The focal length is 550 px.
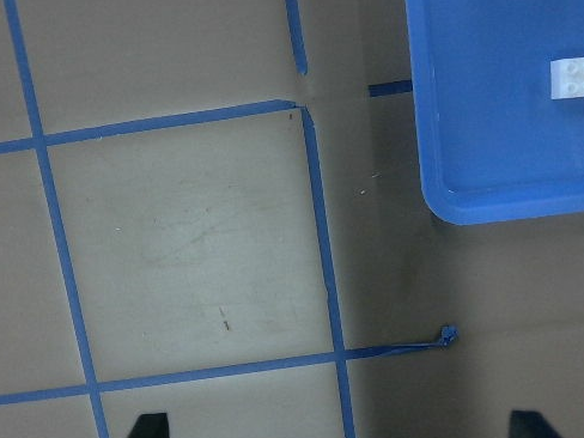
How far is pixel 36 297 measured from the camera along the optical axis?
52.7 cm

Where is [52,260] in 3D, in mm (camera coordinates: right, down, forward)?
(-224, 39, 520)

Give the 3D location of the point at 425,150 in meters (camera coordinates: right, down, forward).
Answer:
(0.110, -0.057, 0.455)

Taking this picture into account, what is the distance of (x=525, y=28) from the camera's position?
46.9cm

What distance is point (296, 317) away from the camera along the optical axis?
0.52 meters

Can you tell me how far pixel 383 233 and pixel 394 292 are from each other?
5.7 cm

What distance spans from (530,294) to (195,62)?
0.37m

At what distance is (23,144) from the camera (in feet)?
1.65

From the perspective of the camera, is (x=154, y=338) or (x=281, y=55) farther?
(x=154, y=338)

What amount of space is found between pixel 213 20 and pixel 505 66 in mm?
255

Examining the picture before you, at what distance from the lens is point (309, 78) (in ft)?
1.59

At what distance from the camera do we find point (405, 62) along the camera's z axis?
0.48m

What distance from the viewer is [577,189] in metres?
0.48

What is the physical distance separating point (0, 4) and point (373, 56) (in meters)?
0.33

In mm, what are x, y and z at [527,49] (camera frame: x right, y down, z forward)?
(203, -146, 473)

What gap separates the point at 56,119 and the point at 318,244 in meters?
0.26

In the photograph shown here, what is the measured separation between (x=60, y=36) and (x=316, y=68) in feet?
0.74

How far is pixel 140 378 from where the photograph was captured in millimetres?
539

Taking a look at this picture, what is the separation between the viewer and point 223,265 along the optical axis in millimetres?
515
